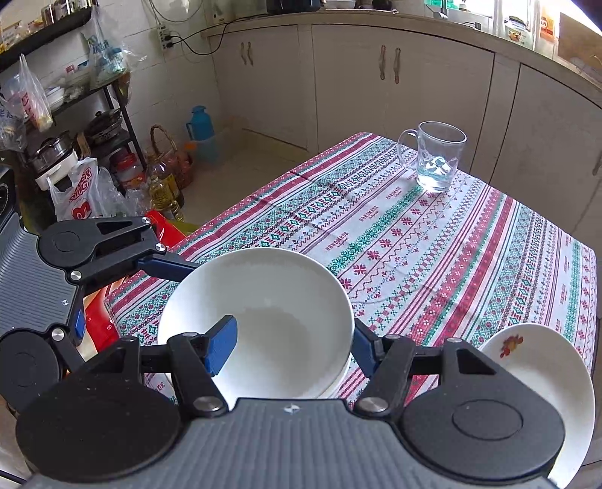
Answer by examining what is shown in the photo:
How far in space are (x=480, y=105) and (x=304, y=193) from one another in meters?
0.736

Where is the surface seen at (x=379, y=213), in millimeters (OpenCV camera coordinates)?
(123, -64, 378)

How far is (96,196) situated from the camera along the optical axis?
966mm

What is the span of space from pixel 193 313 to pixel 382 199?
1.097 ft

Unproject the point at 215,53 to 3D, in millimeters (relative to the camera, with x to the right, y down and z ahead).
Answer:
(-477, -1283, 1359)

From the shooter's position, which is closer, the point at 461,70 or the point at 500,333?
the point at 500,333

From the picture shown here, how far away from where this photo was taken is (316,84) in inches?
42.38

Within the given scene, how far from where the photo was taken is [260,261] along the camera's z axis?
16.2cm

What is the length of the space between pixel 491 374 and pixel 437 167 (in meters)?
0.385

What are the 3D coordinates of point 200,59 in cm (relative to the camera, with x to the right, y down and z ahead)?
(-56.7, -123.6, 134.9)

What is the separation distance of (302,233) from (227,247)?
0.332ft

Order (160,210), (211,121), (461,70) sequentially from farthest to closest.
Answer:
1. (211,121)
2. (160,210)
3. (461,70)

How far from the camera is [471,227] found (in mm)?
345

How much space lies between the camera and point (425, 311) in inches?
10.65

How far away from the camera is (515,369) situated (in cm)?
20.2

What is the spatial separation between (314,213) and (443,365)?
1.088 feet

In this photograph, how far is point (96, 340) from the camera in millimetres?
409

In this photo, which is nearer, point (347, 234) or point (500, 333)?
point (500, 333)

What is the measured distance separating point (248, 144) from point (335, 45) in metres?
0.966

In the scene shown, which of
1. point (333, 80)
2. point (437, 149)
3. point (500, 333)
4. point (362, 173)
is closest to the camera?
point (500, 333)

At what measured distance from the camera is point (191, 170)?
148.5cm

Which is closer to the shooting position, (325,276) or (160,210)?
(325,276)

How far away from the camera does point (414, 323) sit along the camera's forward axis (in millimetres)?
264
